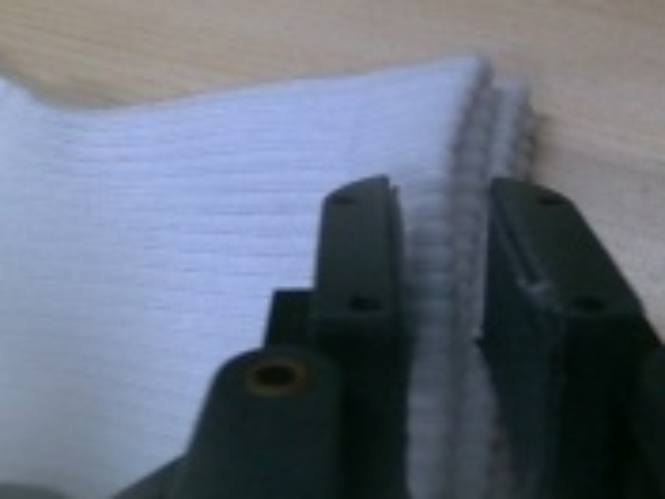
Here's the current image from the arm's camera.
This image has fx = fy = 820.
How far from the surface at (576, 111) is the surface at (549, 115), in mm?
Straight line: 4 mm.

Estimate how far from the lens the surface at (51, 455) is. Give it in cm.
Around 13.3 cm.

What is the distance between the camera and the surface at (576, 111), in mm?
The depth is 128 mm.

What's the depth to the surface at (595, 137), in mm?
Somewhere near 125 mm.

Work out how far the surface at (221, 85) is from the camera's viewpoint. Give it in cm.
About 16.2 cm from the camera.

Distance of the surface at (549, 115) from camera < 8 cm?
No

